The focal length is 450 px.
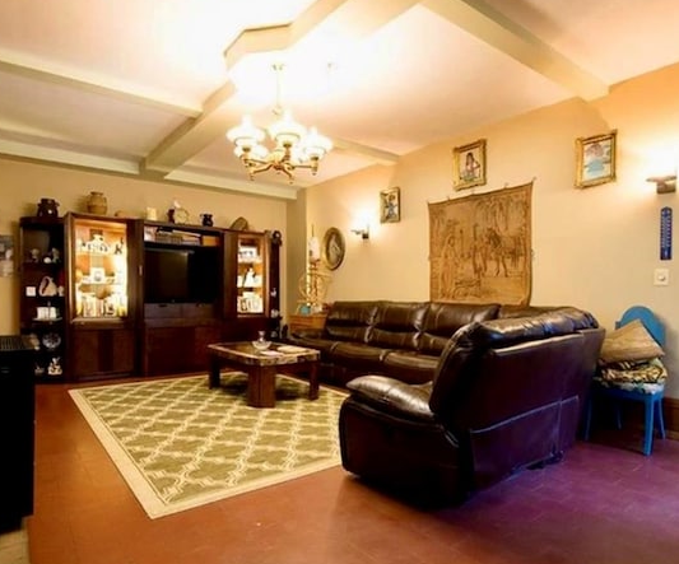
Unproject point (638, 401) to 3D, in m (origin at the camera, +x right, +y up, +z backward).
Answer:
(2.37, -0.95, -3.58)

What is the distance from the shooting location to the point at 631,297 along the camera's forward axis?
3766mm

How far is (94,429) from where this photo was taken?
3.45 m

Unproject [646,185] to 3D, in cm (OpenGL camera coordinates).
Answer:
(245, 77, -369)

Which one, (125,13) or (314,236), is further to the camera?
(314,236)

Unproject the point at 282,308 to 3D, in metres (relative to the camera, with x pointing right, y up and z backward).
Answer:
(-0.99, -0.47, -7.68)

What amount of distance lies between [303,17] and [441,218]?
2.90 meters

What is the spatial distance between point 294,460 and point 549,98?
3.81 m

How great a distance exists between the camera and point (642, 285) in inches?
146

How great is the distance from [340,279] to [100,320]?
10.8ft

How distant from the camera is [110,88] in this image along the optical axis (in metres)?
3.73

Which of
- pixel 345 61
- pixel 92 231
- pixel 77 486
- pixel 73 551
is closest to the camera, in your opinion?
pixel 73 551

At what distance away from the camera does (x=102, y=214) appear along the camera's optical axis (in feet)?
18.6

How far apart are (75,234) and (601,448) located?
231 inches

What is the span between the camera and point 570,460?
303 cm

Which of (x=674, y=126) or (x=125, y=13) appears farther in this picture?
(x=674, y=126)

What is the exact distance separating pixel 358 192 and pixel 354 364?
8.80 ft

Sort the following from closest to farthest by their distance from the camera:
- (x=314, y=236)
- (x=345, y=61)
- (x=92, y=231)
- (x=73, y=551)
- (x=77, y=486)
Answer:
(x=73, y=551) < (x=77, y=486) < (x=345, y=61) < (x=92, y=231) < (x=314, y=236)

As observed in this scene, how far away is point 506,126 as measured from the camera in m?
4.65

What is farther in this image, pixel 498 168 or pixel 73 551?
pixel 498 168

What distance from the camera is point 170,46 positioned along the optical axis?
321 cm

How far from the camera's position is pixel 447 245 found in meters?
5.16

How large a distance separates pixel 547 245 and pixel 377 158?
2.35m
